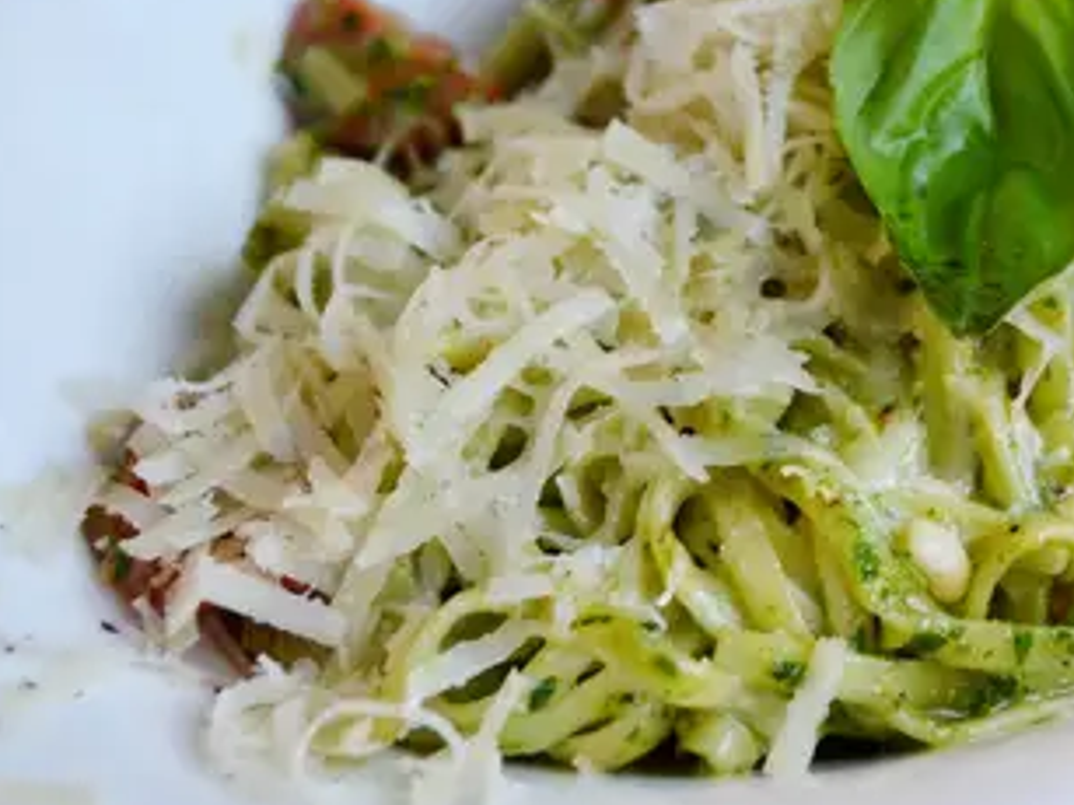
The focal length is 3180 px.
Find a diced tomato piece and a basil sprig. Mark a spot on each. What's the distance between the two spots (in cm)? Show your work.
Diced tomato piece: pixel (372, 78), depth ≈ 40.5 cm
Basil sprig: pixel (963, 29), depth ≈ 35.5 cm
Gap in the image plane ≈ 7.4 cm
Depth gap = 40.5 − 35.5 = 5.0 cm
Straight-line distance = √(gap in the image plane² + depth gap²) = √(7.4² + 5.0²) = 8.9 cm
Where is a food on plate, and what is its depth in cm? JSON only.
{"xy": [897, 260], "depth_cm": 35.7}
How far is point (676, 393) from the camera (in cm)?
33.9
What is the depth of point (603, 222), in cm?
35.1
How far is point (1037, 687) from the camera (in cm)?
33.6
